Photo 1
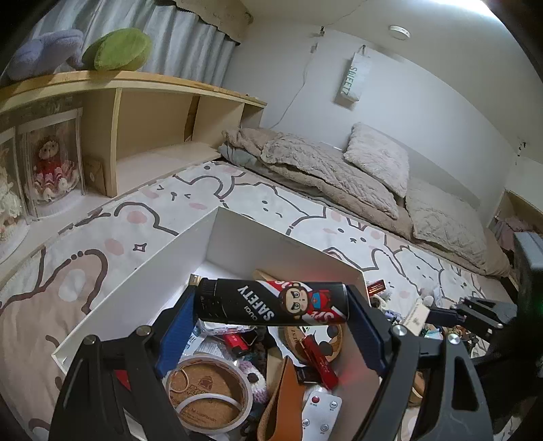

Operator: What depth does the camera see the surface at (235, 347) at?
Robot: Approx. 8.7 inches.
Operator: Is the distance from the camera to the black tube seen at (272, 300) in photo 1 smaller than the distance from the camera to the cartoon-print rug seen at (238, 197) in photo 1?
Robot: Yep.
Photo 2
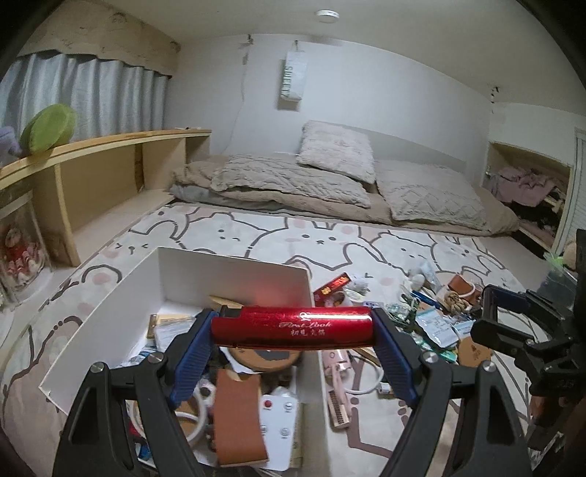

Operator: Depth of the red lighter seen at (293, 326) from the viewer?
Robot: Approx. 4.1 inches.
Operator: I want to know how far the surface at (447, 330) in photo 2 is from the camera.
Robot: Approx. 13.6 inches.
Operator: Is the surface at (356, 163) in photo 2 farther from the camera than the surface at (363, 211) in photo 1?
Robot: Yep.
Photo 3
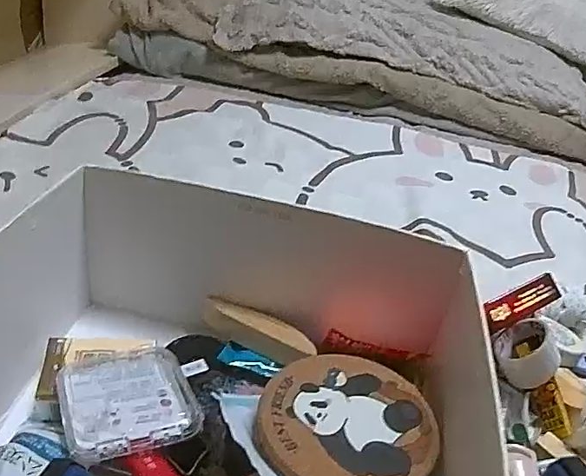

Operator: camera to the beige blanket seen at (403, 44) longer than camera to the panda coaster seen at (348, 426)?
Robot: Yep.
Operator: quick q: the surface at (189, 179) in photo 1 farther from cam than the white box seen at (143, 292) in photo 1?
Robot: Yep.
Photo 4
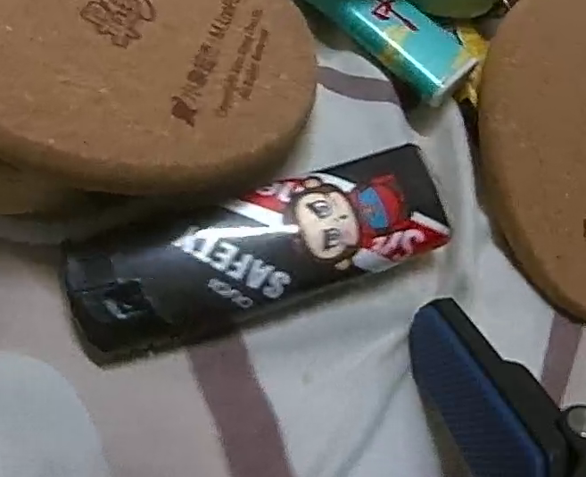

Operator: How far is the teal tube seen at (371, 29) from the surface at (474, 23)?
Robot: Approx. 1.6 inches.
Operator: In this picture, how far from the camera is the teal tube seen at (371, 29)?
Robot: Approx. 5.2 inches.
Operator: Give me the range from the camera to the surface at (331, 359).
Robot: Approx. 4.4 inches.
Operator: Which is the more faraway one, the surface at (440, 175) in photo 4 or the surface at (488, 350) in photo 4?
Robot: The surface at (440, 175) in photo 4.
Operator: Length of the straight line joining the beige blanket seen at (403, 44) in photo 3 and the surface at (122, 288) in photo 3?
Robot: Approx. 25.6 inches.
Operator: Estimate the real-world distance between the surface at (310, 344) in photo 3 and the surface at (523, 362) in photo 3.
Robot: Approx. 5.8 inches.
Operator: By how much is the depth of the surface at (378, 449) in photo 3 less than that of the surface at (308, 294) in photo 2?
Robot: 2.7 inches.
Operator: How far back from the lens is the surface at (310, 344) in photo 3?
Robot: Approx. 13.0 inches.
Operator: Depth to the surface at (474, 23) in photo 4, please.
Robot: Approx. 5.9 inches.
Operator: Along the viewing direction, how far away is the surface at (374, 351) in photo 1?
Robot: Approx. 2.6 inches.
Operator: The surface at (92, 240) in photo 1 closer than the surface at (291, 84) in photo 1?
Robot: Yep.
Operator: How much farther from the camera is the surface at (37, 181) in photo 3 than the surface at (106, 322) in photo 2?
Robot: 13.5 inches.
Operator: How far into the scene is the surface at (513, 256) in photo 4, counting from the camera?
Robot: Approx. 5.1 inches.
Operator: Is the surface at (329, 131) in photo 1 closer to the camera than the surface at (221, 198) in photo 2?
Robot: Nope.
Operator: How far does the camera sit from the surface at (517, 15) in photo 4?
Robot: Approx. 5.2 inches.
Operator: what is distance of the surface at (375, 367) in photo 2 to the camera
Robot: Approx. 12.3 inches.
